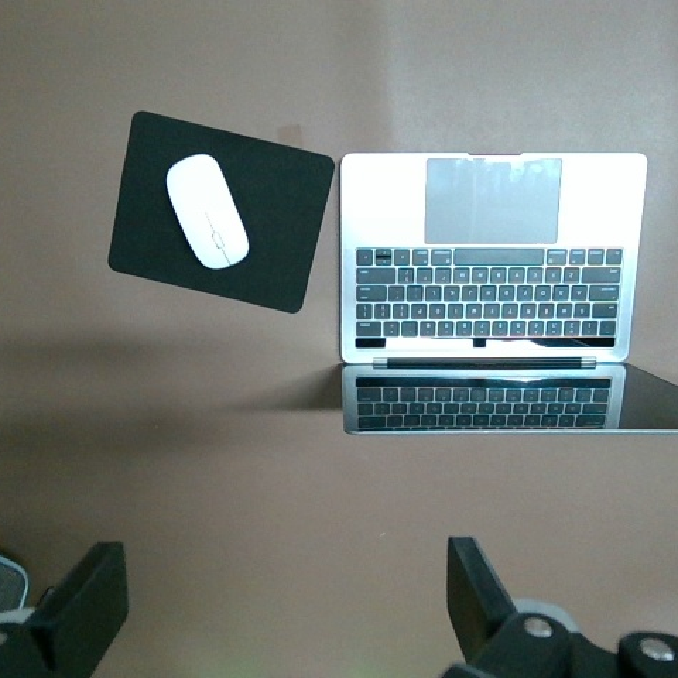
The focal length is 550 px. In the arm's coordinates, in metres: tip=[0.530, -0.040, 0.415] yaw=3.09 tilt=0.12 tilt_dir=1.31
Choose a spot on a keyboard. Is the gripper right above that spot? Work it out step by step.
Keyboard: pixel (465, 293)
Where the gripper would land: (323, 324)
Error right in the picture ≈ 0.146 m
Error up in the picture ≈ 0.032 m
Picture right, in the arm's axes = (cos(yaw), sin(yaw)) = (cos(3.09), sin(3.09)) = (-0.999, 0.052)
Picture up, in the arm's axes = (-sin(yaw), cos(yaw)) = (-0.052, -0.999)
Move = error right × picture right + error up × picture up = 0.146 × (-0.999, 0.052) + 0.032 × (-0.052, -0.999) = (-0.148, -0.024) m
New position = tip + move = (0.530, -0.040) + (-0.148, -0.024) = (0.382, -0.064) m
Length of the move = √((-0.148)² + (-0.024)²) = 0.150 m
Lined up (within 0.02 m)? 0.150 ≥ 0.02, so no
